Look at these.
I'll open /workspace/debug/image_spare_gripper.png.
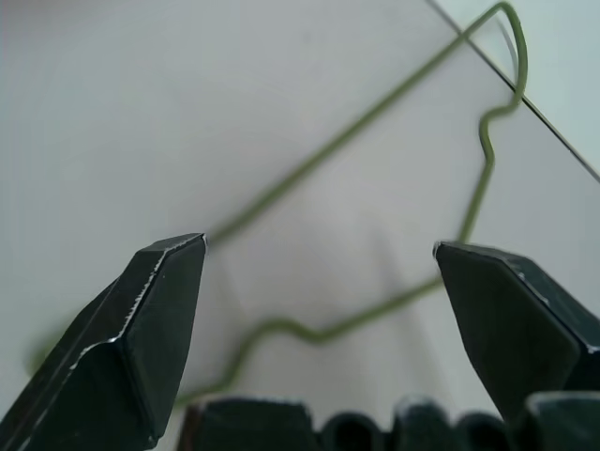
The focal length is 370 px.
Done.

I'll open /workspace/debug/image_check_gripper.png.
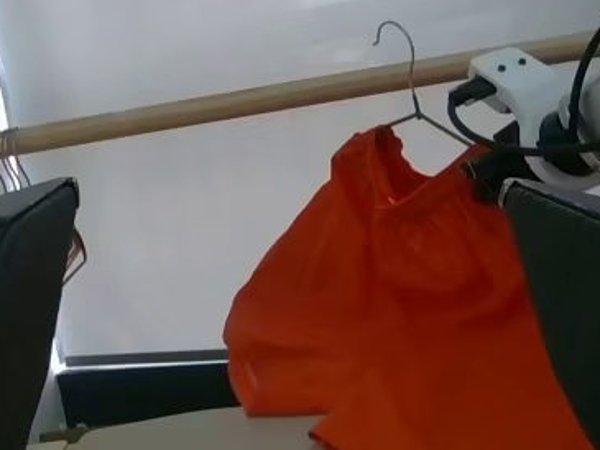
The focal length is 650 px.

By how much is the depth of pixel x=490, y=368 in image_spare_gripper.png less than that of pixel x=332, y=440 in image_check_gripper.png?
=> 484 mm
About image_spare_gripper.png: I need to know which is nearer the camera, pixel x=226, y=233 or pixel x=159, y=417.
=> pixel x=159, y=417
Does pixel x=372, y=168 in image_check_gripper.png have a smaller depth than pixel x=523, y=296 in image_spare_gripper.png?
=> no
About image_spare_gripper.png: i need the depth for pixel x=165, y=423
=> 69 mm
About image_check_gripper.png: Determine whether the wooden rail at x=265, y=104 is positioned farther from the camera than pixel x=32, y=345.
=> yes
